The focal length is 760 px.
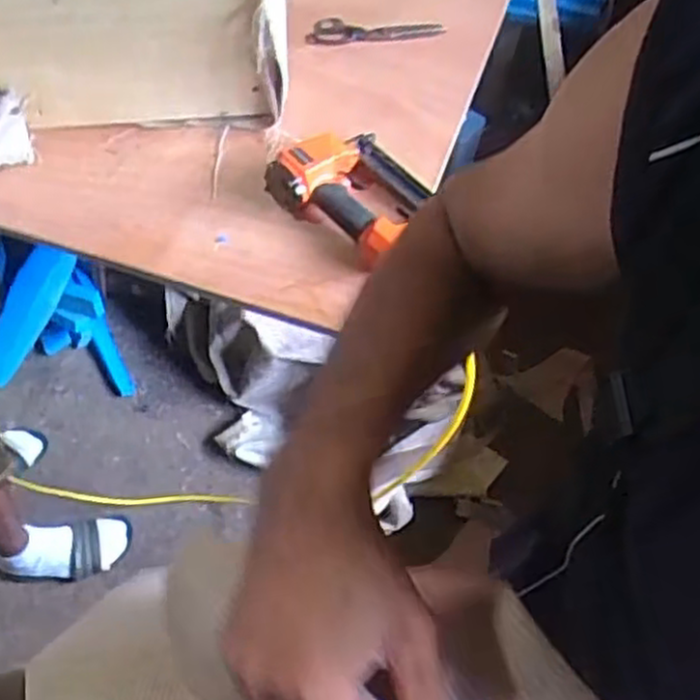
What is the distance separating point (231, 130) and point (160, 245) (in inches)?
8.91

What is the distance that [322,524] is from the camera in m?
0.338

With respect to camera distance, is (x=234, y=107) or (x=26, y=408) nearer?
(x=234, y=107)

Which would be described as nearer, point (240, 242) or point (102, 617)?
point (102, 617)

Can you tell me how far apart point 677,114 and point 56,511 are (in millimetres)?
1395

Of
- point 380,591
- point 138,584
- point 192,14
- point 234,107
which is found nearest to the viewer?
point 380,591

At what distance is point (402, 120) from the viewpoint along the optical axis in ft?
3.704

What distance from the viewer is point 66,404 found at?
62.60 inches

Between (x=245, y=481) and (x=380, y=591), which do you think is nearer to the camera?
(x=380, y=591)

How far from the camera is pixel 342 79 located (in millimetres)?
1140

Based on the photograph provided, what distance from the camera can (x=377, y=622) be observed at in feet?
1.076

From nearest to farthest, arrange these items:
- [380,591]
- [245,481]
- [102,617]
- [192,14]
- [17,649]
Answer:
[380,591]
[102,617]
[192,14]
[17,649]
[245,481]

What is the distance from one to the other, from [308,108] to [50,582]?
0.976 meters

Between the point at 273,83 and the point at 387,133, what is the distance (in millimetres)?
211

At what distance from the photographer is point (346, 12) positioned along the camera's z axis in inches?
47.46

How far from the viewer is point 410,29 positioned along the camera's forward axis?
120.6 cm

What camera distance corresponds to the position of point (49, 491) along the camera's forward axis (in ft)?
4.644

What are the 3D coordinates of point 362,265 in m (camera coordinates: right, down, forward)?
(0.013, -0.102, 0.942)

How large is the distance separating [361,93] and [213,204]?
31.0 cm

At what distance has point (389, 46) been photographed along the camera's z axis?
1.185 meters

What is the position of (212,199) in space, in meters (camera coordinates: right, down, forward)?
(-0.179, -0.193, 0.981)

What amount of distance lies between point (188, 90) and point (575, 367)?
100.3 centimetres

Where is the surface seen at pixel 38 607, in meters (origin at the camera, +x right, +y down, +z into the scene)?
(-0.588, 0.486, 1.360)
